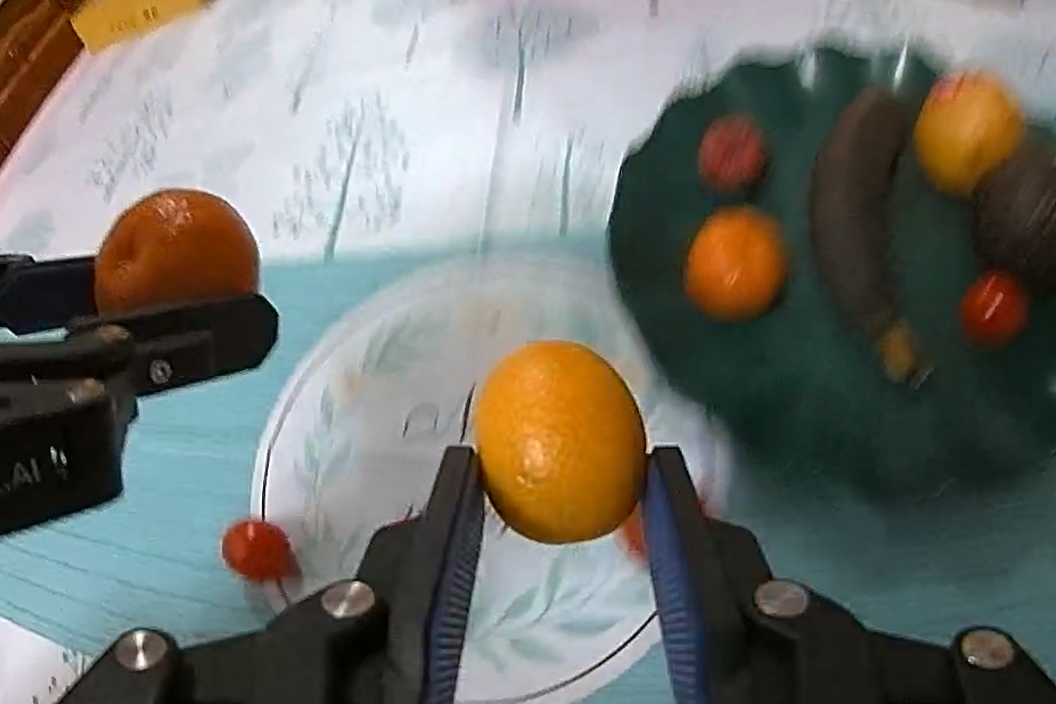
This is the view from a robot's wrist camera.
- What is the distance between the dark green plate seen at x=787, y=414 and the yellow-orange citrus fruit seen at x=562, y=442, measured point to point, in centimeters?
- 16.2 centimeters
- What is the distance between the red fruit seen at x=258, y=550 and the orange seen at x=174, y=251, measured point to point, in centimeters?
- 15.8 centimeters
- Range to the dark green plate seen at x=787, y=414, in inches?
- 9.5 inches
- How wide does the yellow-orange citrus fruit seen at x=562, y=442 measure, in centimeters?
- 2.7 centimeters
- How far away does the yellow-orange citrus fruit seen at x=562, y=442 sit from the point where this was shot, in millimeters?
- 105 millimeters
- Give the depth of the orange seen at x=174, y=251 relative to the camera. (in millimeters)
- 136 millimeters
